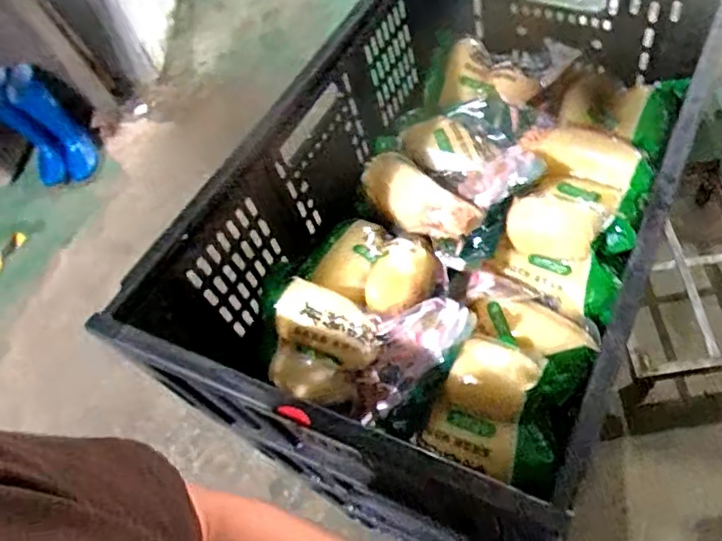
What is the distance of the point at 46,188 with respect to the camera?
2.37 metres

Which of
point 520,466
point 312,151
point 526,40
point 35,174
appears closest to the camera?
point 520,466

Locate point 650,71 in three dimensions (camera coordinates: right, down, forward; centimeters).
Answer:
(35.8, -24.6, 67.0)

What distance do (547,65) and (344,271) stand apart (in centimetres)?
38.9

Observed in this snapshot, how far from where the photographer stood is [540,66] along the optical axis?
2.478ft

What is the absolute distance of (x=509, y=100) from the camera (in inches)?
27.82

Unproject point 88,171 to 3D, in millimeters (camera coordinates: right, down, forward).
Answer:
(-935, -351, 2313)

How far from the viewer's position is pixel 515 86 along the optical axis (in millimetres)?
735

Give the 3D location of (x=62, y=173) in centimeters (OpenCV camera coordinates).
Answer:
(-102.8, -34.5, 233.1)

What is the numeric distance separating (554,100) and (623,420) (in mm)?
945

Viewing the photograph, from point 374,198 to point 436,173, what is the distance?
8.4cm

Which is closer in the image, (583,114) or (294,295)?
(294,295)

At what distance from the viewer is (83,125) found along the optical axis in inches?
94.43

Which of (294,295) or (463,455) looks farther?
(294,295)

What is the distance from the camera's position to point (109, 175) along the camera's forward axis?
2.31 meters

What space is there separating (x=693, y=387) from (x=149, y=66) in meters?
2.37

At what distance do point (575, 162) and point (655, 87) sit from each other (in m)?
0.16

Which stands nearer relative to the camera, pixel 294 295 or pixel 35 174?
pixel 294 295

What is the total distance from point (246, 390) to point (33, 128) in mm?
2129

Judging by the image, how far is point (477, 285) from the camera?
0.61 metres

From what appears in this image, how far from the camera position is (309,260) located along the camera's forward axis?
710mm

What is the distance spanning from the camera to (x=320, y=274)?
691 mm

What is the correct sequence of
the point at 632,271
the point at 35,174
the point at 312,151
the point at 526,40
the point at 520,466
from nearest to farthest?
1. the point at 632,271
2. the point at 520,466
3. the point at 312,151
4. the point at 526,40
5. the point at 35,174
